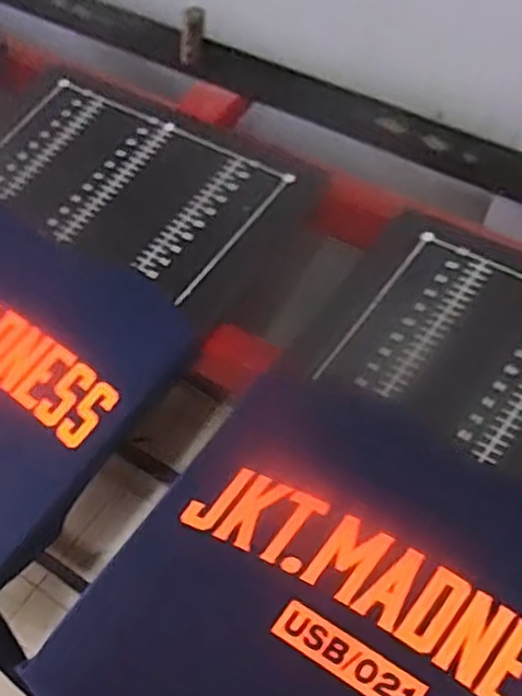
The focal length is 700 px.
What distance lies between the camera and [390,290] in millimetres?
745

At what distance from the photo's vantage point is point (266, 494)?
61.4 centimetres

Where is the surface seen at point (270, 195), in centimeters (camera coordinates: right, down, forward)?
(0.1, -14.7, 82.5)

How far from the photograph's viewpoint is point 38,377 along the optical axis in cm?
67.7

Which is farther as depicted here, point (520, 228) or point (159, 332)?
point (520, 228)

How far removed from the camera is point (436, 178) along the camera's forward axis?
2.960 ft

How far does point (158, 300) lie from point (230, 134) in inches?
11.43

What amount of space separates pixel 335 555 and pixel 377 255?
12.24 inches

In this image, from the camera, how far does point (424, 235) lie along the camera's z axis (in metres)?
0.787

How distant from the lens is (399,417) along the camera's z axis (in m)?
0.666

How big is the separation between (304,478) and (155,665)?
0.208 metres

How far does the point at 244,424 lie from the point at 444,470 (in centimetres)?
17.4

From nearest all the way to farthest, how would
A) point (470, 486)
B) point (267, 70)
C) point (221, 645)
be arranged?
1. point (221, 645)
2. point (470, 486)
3. point (267, 70)

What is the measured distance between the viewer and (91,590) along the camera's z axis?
0.551 metres

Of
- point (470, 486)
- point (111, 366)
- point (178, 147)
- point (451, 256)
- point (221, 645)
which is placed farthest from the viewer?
point (178, 147)

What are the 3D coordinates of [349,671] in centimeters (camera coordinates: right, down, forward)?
(7.1, 24.7, 52.1)

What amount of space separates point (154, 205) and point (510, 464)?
1.450 feet

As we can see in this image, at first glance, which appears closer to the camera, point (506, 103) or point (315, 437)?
point (315, 437)

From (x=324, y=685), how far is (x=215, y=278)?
41.5 cm

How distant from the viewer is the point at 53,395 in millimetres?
665

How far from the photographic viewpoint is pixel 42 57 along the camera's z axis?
96.3cm

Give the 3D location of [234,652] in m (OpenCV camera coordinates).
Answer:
(-0.017, 0.241, 0.530)

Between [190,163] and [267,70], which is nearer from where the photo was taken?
[190,163]
